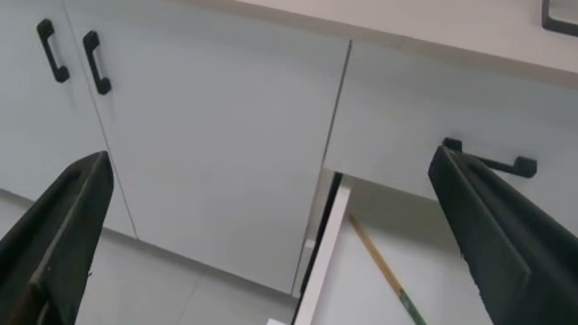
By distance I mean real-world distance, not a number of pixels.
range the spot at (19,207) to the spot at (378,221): 0.949 meters
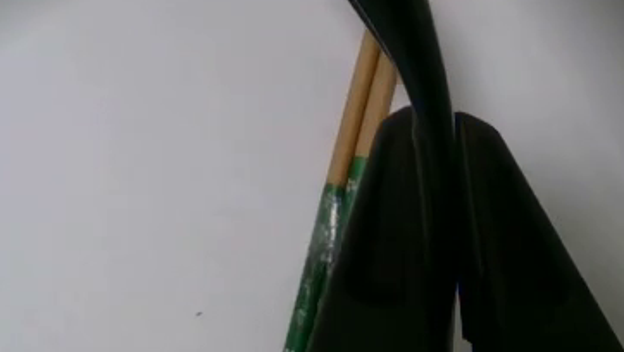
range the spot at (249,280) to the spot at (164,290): 0.027 meters
